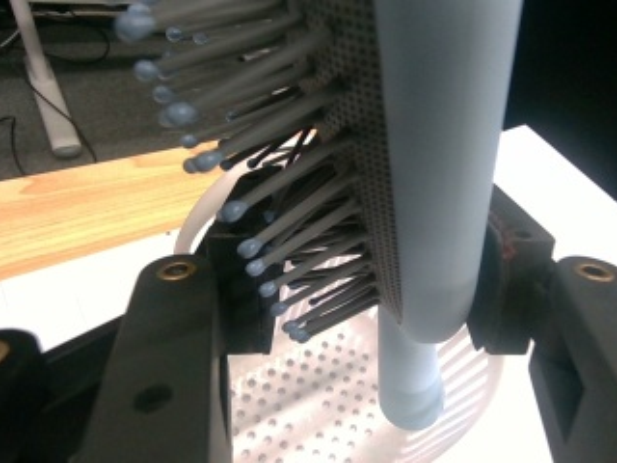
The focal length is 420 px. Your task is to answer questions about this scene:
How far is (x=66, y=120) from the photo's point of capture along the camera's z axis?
1.276 metres

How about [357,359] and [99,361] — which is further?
[357,359]

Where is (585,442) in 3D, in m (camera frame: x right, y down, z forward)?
(0.041, 0.032, 0.059)

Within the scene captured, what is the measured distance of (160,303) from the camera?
0.072m

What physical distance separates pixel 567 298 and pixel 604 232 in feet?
1.211

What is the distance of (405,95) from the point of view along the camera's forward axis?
55mm

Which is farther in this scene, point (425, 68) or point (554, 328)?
point (554, 328)

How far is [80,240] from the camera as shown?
28.6cm

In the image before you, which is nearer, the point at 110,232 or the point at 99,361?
the point at 99,361

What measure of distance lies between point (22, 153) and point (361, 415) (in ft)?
4.294

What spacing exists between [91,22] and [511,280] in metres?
2.033

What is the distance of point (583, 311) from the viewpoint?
64 millimetres

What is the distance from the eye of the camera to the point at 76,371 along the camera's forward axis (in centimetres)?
7.1

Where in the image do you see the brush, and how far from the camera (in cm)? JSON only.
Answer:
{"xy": [442, 145], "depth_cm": 5.8}

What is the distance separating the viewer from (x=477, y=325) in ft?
0.294

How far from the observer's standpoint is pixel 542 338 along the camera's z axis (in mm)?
78

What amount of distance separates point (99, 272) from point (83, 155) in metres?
1.133

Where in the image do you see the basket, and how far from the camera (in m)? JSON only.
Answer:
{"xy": [319, 396], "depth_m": 0.223}

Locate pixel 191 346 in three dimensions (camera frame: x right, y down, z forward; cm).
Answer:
(-1.7, 1.7, 6.2)
